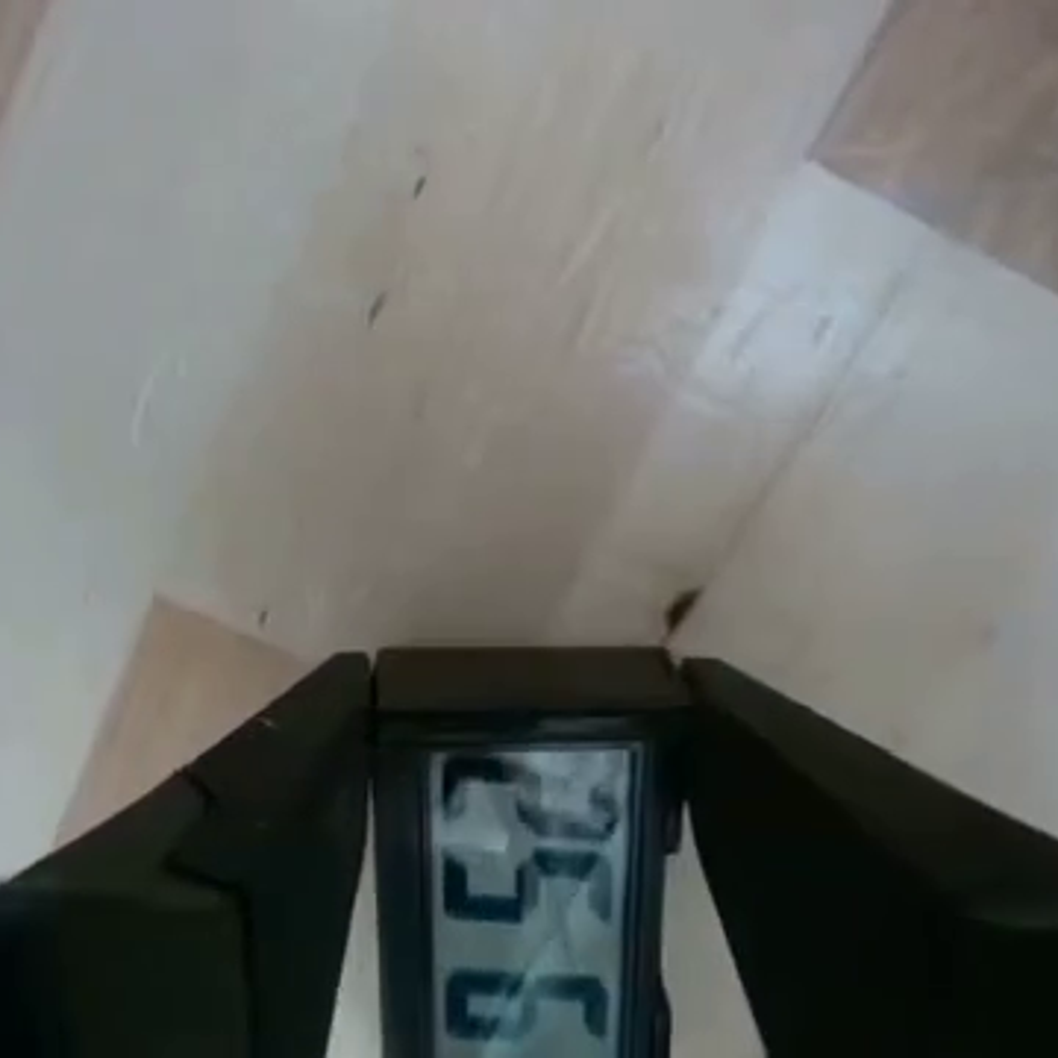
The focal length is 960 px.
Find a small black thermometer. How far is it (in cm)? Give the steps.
Location: (530, 806)
Endpoints: (377, 853), (665, 853)
Span in pixels = 665 − 377 = 288 px
Actual span ≈ 2.9 cm
Depth = focal length × actual span / span in pixels = 960 × 2.9 / 288 = 9.7 cm
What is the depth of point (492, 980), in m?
0.10
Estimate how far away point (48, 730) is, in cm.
11.6
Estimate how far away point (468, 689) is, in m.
0.10
